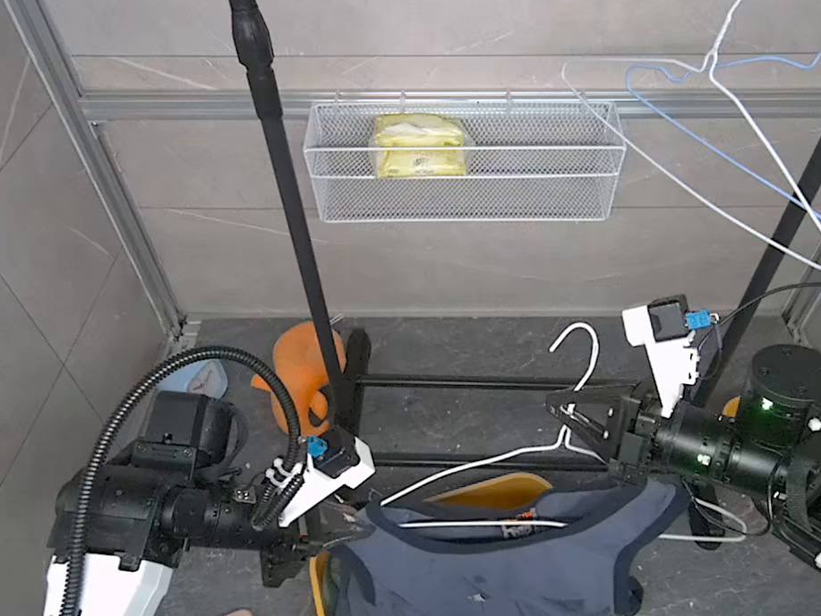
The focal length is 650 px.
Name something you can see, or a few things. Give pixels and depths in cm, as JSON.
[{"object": "white wire basket", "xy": [402, 160], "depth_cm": 87.9}, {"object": "yellow item in basket", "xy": [408, 146], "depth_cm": 88.7}]
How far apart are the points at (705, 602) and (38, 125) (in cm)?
111.3
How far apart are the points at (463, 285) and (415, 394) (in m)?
0.23
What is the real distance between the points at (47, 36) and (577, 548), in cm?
92.2
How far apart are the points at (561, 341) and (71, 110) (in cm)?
81.1
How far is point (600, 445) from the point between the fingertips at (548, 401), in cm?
6.1
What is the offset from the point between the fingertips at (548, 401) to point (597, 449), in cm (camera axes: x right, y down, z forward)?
3.8, 4.0, -3.0
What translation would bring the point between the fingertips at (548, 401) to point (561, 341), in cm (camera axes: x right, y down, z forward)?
0.6, -5.2, -3.7
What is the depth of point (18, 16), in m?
0.83
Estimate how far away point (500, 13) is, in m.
0.85
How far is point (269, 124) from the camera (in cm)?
66.1
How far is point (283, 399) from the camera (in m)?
0.51
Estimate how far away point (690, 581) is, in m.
0.91
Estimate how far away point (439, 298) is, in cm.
124.1
